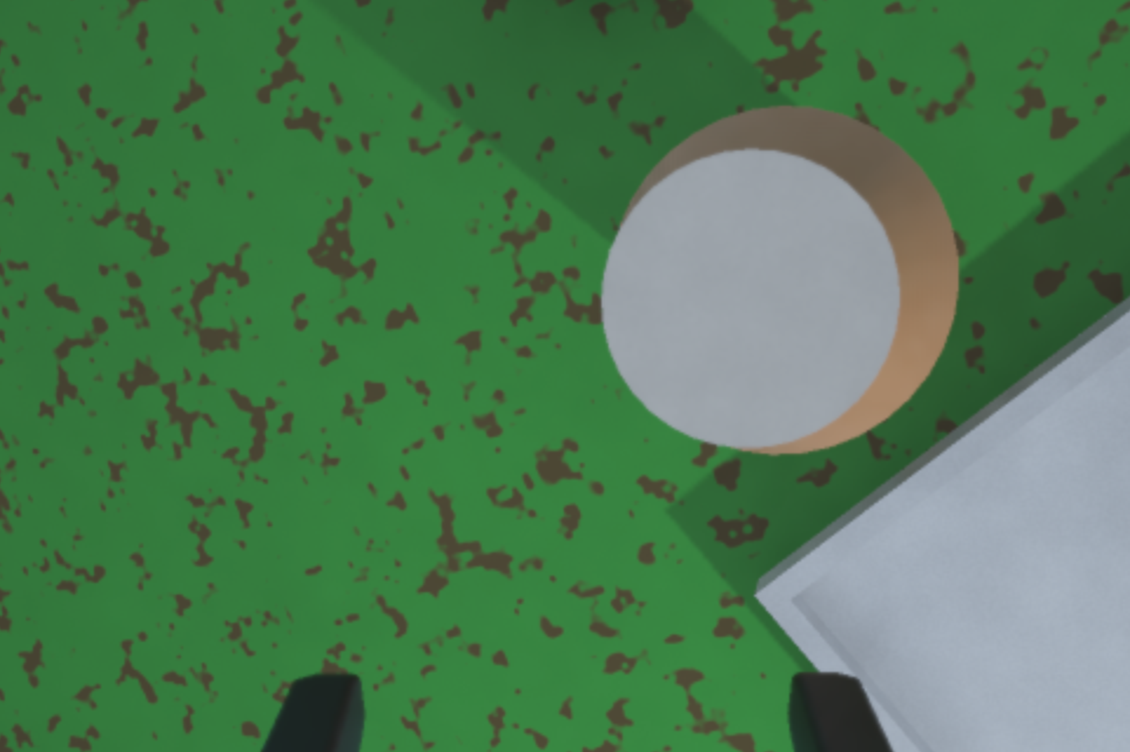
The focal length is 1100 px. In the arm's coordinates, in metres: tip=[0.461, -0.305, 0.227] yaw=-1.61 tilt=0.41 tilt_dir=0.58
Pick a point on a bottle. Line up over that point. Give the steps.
Bottle: pixel (781, 280)
Spot straight below the gripper: (752, 411)
Offset right in the picture ≈ 0.016 m
Offset up in the picture ≈ 0.036 m
Picture right, in the arm's axes = (cos(yaw), sin(yaw)) = (cos(-1.61), sin(-1.61)) = (-0.039, -0.999)
Picture up, in the arm's axes = (-sin(yaw), cos(yaw)) = (0.999, -0.039)
Move = offset right × picture right + offset up × picture up = 0.016 × (-0.039, -0.999) + 0.036 × (0.999, -0.039) = (0.035, -0.017) m
New position = tip + move = (0.461, -0.305) + (0.035, -0.017) = (0.496, -0.322) m
Length of the move = √(0.035² + (-0.017)²) = 0.039 m
Lined up to begin with (within 0.02 m)? 0.039 ≥ 0.02, so no
